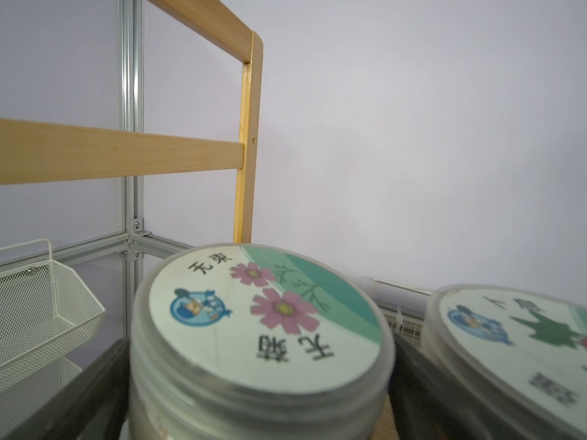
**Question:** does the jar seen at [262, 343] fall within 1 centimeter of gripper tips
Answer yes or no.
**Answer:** no

